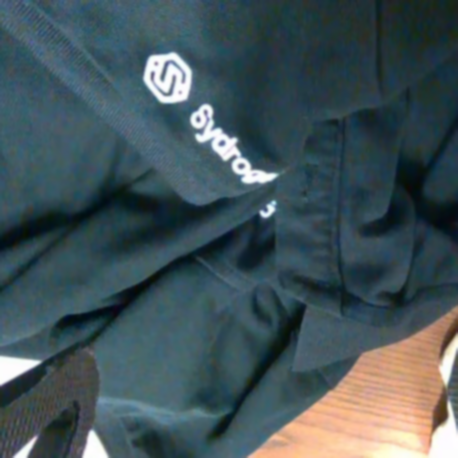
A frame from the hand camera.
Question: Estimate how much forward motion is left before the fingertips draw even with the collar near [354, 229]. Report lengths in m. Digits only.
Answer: 0.092

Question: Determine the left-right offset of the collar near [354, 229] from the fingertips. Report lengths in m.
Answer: right 0.035

